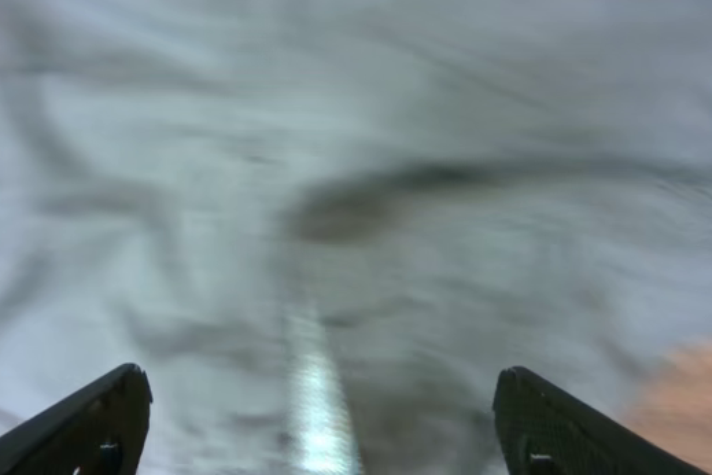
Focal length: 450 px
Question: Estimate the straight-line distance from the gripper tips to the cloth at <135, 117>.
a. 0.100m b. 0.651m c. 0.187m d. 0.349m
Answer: c

